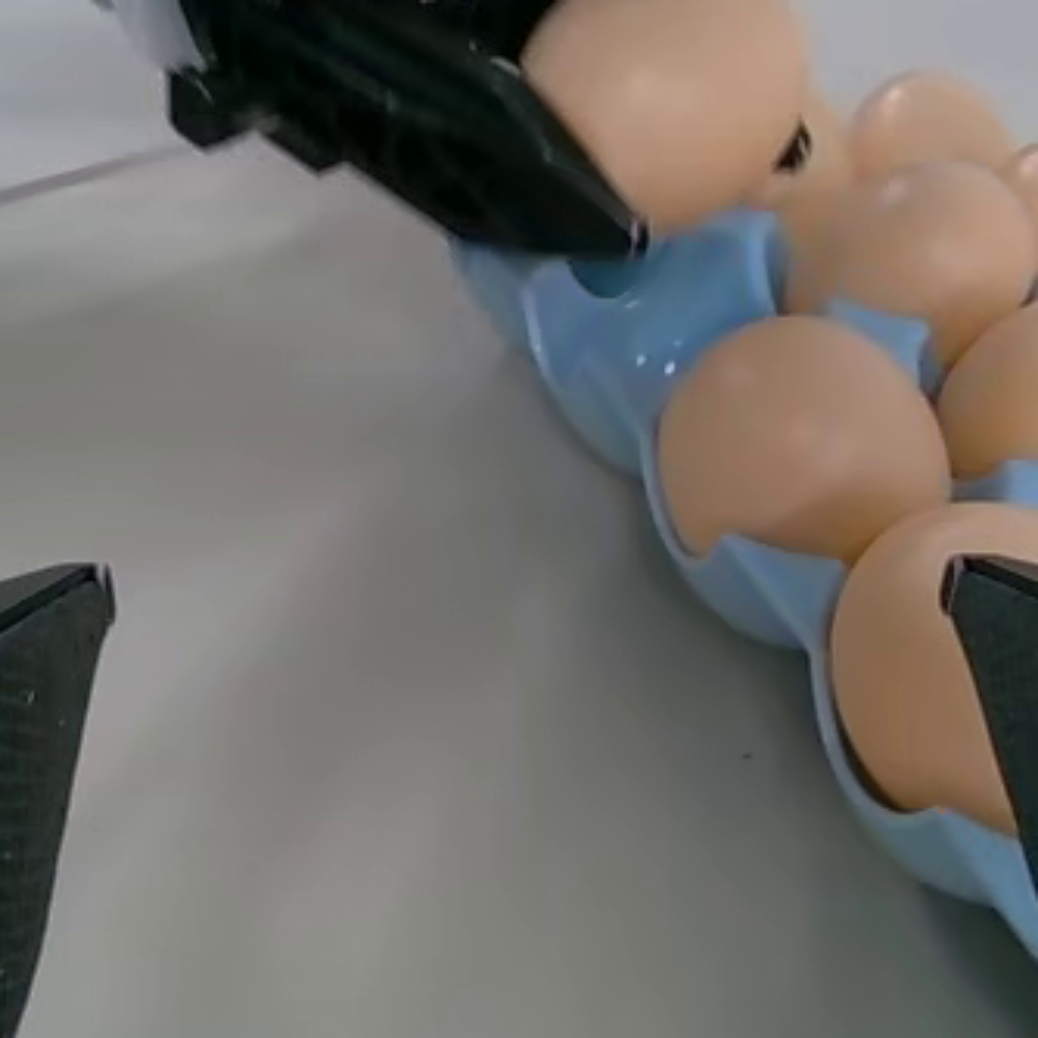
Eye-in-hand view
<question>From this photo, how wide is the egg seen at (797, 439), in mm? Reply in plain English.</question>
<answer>For the egg seen at (797, 439), the width is 40 mm.</answer>
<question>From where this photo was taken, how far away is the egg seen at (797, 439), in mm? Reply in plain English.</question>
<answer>From the lens, the egg seen at (797, 439) is about 172 mm away.</answer>
